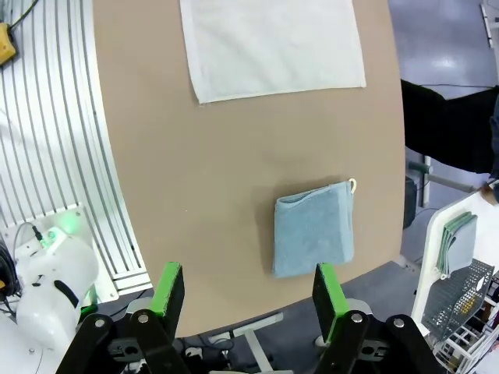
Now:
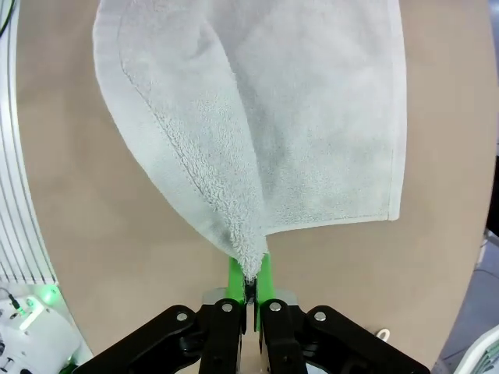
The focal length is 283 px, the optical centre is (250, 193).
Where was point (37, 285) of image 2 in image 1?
[57, 215]
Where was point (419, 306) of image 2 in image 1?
[370, 161]
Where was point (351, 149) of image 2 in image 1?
[302, 50]
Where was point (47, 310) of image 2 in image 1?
[70, 237]
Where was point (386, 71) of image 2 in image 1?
[315, 11]
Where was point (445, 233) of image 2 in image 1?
[372, 105]
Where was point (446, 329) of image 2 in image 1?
[399, 191]
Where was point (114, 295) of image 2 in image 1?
[161, 159]
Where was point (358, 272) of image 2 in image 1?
[321, 126]
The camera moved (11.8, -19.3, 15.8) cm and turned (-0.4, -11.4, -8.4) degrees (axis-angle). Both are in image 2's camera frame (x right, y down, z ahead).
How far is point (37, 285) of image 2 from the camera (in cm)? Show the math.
Match in image 1: (57, 215)
Lens distortion: too large to triangulate
Depth ≈ 42.5 cm
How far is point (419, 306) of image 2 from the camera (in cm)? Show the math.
Match in image 1: (370, 161)
Lens distortion: too large to triangulate
Depth ≈ 34.3 cm
